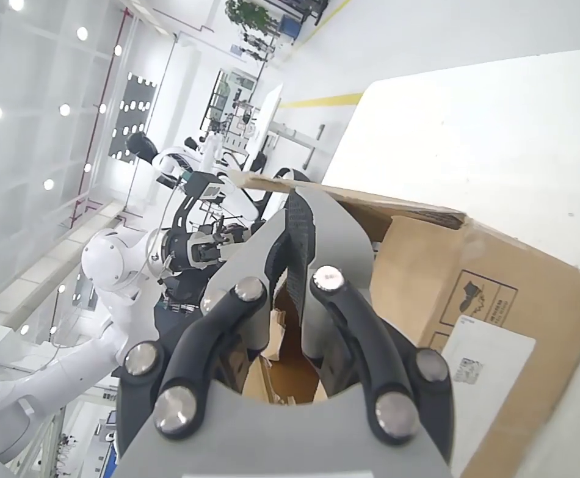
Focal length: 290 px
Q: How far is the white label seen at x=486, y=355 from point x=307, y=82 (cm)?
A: distance from the white label seen at x=486, y=355 to point x=307, y=82 is roughly 437.6 cm
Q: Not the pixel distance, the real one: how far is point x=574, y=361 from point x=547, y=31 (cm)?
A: The vector from point x=574, y=361 to point x=547, y=31 has a length of 126.8 cm.
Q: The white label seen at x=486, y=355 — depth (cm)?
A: From the viewpoint of this photo, the white label seen at x=486, y=355 is 17.9 cm away.
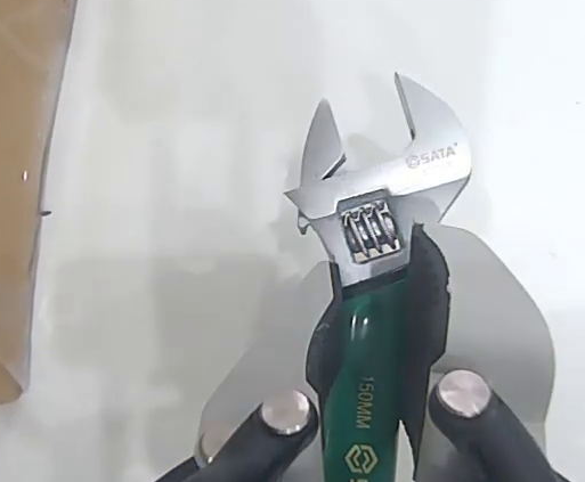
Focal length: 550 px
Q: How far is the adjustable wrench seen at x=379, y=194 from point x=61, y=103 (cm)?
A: distance from the adjustable wrench seen at x=379, y=194 to point x=61, y=103 is roughly 12.6 cm
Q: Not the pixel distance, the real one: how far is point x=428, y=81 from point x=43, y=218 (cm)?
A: The vector from point x=428, y=81 to point x=43, y=218 has a length of 13.6 cm.
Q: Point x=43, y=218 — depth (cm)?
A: From the viewpoint of this photo, point x=43, y=218 is 20.0 cm away.
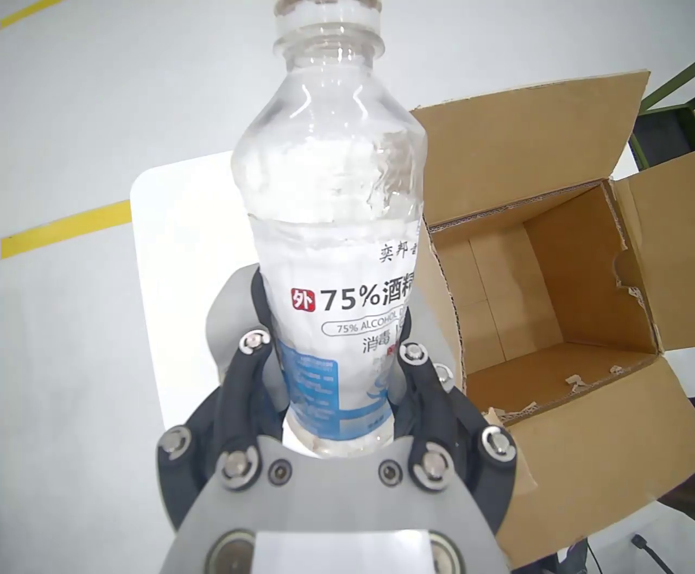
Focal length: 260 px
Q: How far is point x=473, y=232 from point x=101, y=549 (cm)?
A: distance from point x=473, y=232 to point x=101, y=549 is roughly 174.0 cm
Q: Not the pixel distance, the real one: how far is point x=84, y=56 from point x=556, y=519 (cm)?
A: The vector from point x=84, y=56 to point x=556, y=519 has a length of 218.2 cm.
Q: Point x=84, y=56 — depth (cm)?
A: From the viewpoint of this photo, point x=84, y=56 is 111.1 cm away.
